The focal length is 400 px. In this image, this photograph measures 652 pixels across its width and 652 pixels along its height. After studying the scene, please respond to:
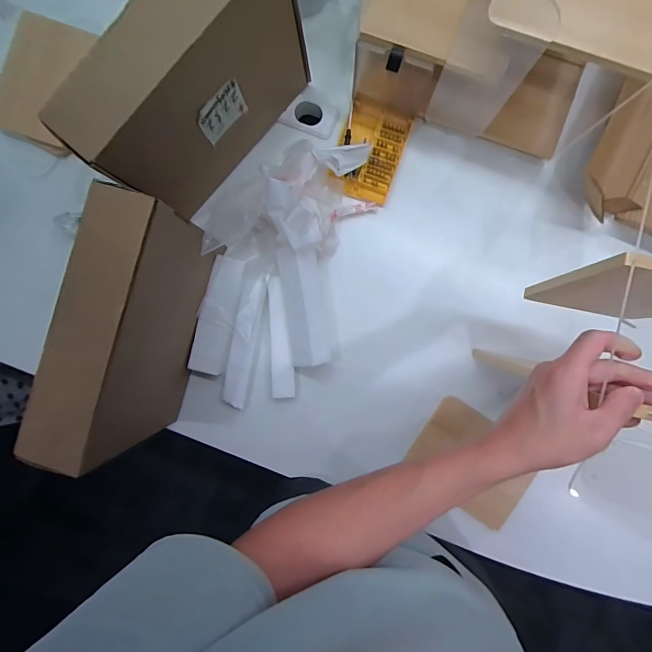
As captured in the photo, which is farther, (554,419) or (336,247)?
(336,247)

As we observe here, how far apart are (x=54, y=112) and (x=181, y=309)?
26.6 cm

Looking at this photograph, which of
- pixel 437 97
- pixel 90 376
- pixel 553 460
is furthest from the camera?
pixel 437 97

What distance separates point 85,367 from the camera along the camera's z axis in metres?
0.536

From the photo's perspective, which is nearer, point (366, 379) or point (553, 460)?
point (553, 460)

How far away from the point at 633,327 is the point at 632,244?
0.462 feet

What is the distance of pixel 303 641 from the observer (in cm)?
26.5

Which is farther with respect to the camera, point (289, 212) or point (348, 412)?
point (348, 412)

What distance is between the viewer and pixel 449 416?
66.6 cm

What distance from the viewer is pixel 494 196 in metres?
0.685

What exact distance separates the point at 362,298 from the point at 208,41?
419mm

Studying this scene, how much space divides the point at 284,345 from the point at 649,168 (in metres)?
0.700

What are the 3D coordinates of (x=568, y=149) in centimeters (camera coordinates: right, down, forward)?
(40.9, -29.7, 67.2)

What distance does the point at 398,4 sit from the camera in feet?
1.748

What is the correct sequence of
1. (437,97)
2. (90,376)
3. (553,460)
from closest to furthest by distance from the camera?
(553,460)
(90,376)
(437,97)

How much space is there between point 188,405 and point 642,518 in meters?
0.826

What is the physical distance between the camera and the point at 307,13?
0.646m

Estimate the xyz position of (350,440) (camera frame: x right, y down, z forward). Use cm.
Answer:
(4.3, 20.2, 70.3)

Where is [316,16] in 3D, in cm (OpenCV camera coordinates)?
(-1.6, -51.2, 65.9)

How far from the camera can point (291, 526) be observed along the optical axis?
34.2cm

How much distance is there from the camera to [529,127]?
0.670 m

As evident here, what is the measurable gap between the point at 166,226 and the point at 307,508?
0.345m

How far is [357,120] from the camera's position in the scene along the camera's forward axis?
0.676 meters
